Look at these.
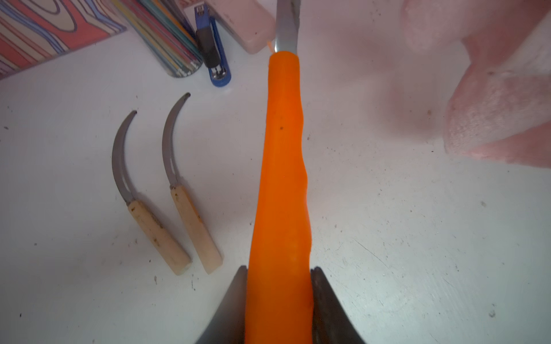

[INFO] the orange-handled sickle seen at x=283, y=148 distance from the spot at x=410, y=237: 253 millimeters
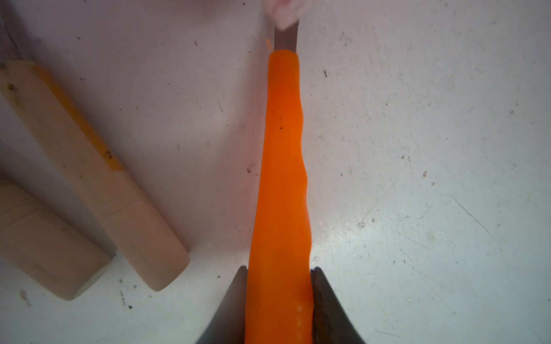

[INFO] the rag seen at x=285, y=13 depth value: 114 millimeters
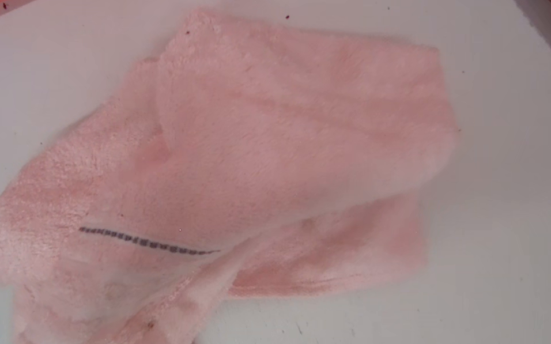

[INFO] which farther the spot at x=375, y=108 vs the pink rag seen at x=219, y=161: the spot at x=375, y=108
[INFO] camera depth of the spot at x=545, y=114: 247 millimeters
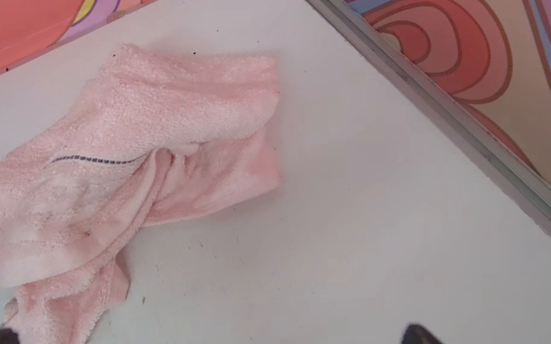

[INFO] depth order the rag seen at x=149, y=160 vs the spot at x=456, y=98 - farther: the spot at x=456, y=98
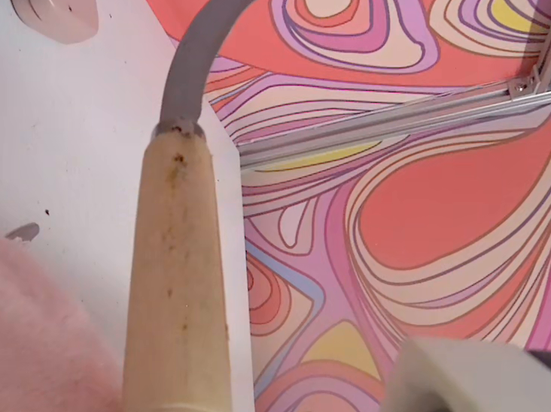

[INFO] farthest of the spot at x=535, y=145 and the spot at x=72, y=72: the spot at x=535, y=145
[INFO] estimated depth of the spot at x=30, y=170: 298 millimeters
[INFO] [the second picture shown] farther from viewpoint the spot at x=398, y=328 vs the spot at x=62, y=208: the spot at x=398, y=328
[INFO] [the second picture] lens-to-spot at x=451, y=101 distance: 128 millimeters
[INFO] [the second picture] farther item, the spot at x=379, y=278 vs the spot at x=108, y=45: the spot at x=379, y=278
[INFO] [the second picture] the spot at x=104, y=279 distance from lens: 120 millimeters
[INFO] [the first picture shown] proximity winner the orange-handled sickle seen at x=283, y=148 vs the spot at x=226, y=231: the orange-handled sickle seen at x=283, y=148
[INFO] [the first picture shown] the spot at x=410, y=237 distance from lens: 254 millimeters
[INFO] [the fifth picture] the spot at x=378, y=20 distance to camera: 707 millimeters
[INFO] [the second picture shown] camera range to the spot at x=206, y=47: 112 millimeters
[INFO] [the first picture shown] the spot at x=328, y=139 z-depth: 299 millimeters
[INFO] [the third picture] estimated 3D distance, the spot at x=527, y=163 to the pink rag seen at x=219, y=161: 182 millimeters
